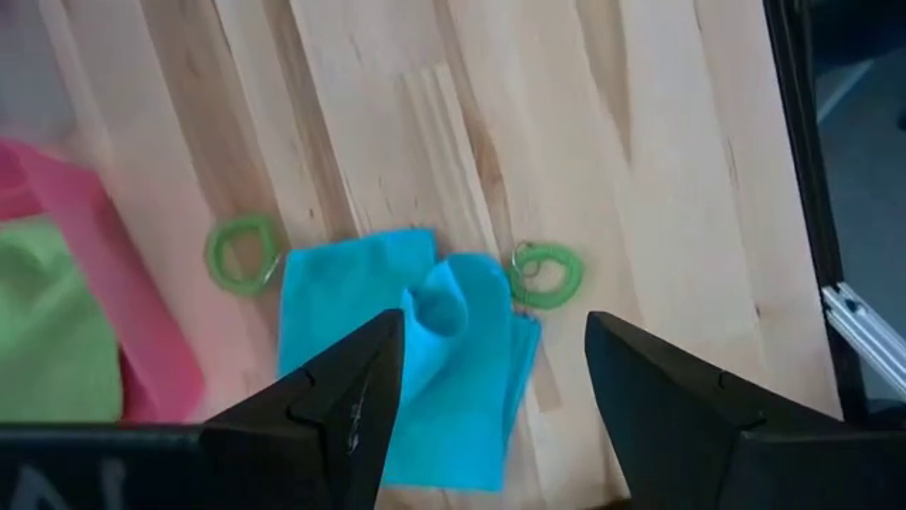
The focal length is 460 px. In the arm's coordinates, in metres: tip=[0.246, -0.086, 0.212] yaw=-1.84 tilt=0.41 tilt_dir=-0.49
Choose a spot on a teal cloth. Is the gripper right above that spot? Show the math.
Teal cloth: at (360, 276)
Spot straight below the gripper: (447, 304)
Offset right in the picture ≈ -0.055 m
Offset up in the picture ≈ 0.017 m
Picture right, in the arm's axes = (cos(yaw), sin(yaw)) = (cos(-1.84), sin(-1.84)) = (-0.266, -0.964)
Picture up, in the arm's axes = (-sin(yaw), cos(yaw)) = (0.964, -0.266)
Move = offset right × picture right + offset up × picture up = -0.055 × (-0.266, -0.964) + 0.017 × (0.964, -0.266) = (0.031, 0.048) m
New position = tip + move = (0.246, -0.086) + (0.031, 0.048) = (0.277, -0.038) m
Distance to move = √(0.031² + 0.048²) = 0.057 m
Lined up (within 0.02 m)? 0.057 ≥ 0.02, so no
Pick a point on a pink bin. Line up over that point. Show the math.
Pink bin: at (51, 189)
Spot straight below the gripper: (447, 304)
Offset right in the picture ≈ -0.208 m
Offset up in the picture ≈ 0.062 m
Picture right, in the arm's axes = (cos(yaw), sin(yaw)) = (cos(-1.84), sin(-1.84)) = (-0.266, -0.964)
Picture up, in the arm's axes = (-sin(yaw), cos(yaw)) = (0.964, -0.266)
Move = offset right × picture right + offset up × picture up = -0.208 × (-0.266, -0.964) + 0.062 × (0.964, -0.266) = (0.115, 0.184) m
New position = tip + move = (0.246, -0.086) + (0.115, 0.184) = (0.361, 0.098) m
Distance to move = √(0.115² + 0.184²) = 0.217 m
Lined up already (within 0.02 m)? 0.217 ≥ 0.02, so no
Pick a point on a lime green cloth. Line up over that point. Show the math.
Lime green cloth: at (61, 383)
Spot straight below the gripper: (447, 304)
Offset right in the picture ≈ -0.229 m
Offset up in the picture ≈ -0.047 m
Picture right, in the arm's axes = (cos(yaw), sin(yaw)) = (cos(-1.84), sin(-1.84)) = (-0.266, -0.964)
Picture up, in the arm's axes = (-sin(yaw), cos(yaw)) = (0.964, -0.266)
Move = offset right × picture right + offset up × picture up = -0.229 × (-0.266, -0.964) + (-0.047) × (0.964, -0.266) = (0.016, 0.233) m
New position = tip + move = (0.246, -0.086) + (0.016, 0.233) = (0.262, 0.147) m
Distance to move = √(0.016² + 0.233²) = 0.234 m
Lined up already (within 0.02 m)? 0.234 ≥ 0.02, so no
